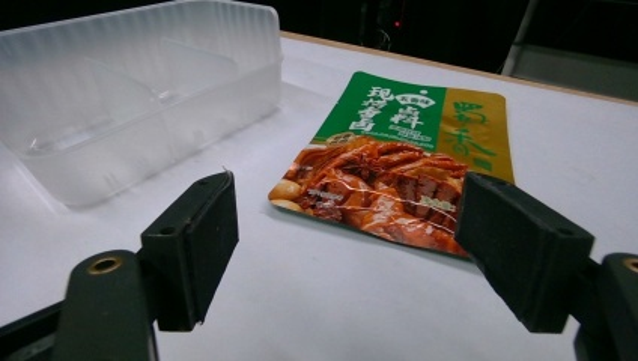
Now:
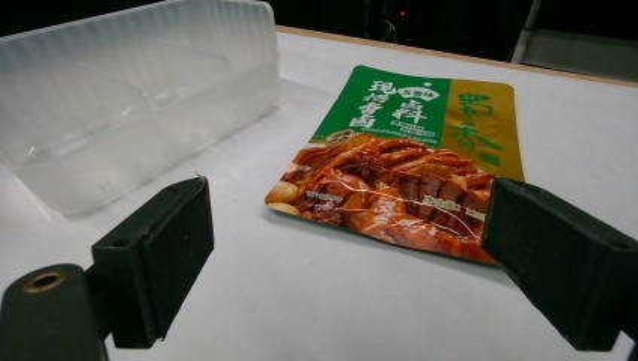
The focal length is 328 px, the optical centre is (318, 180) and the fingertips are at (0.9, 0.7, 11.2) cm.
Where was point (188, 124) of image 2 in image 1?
[193, 121]
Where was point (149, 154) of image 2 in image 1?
[154, 149]
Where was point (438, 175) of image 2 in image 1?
[434, 177]
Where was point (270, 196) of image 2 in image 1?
[273, 193]
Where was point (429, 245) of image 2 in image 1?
[425, 243]
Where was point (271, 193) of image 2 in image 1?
[274, 190]
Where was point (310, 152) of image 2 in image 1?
[312, 153]
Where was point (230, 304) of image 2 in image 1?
[236, 294]
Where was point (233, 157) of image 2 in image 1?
[236, 155]
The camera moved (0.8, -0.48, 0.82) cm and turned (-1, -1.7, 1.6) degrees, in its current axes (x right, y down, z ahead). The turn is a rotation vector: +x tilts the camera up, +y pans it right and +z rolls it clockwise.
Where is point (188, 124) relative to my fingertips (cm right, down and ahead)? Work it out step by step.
In image 1: (193, 121)
Lens distortion: small
Corrected for the turn = (193, 121) rotated by (1, 1.7, -1.6) degrees = (202, 119)
Disparity in x = 202 - 188 = 14 px
Pixels from centre = 202 - 318 = -116 px
Depth = (focal length * move right - pixels from centre * move ahead) / disparity = (328 * 0.8 - (-116) * 0.82) / 14 = (262.4 - (-95.12)) / 14 = 357.52 / 14 = 25.5 cm
Right of the camera = (x - centre x) * depth / focal length = (188 - 318) * 25.5 / 328 = -10.1 cm
Down from the camera = (y - centre y) * depth / focal length = (124 - 180) * 25.5 / 328 = -4.4 cm
Offset = (right, down, depth) - fingertips = (-10.1, -4.4, 25.5) - (0.9, 0.7, 11.2) = (-11.0, -5.1, 14.3) cm
Between the fingers? no
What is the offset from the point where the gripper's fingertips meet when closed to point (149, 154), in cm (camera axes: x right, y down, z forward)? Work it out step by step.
In image 1: (154, 149)
Lens distortion: small
Corrected for the turn = (154, 149) rotated by (1, 1.7, -1.6) degrees = (165, 148)
Disparity in x = 165 - 149 = 16 px
Pixels from centre = 165 - 318 = -153 px
Depth = (focal length * move right - pixels from centre * move ahead) / disparity = (328 * 0.8 - (-153) * 0.82) / 16 = (262.4 - (-125.46)) / 16 = 387.86 / 16 = 24.2 cm
Right of the camera = (x - centre x) * depth / focal length = (149 - 318) * 24.2 / 328 = -12.5 cm
Down from the camera = (y - centre y) * depth / focal length = (154 - 180) * 24.2 / 328 = -1.9 cm
Offset = (right, down, depth) - fingertips = (-12.5, -1.9, 24.2) - (0.9, 0.7, 11.2) = (-13.4, -2.6, 13.0) cm
Between the fingers? no
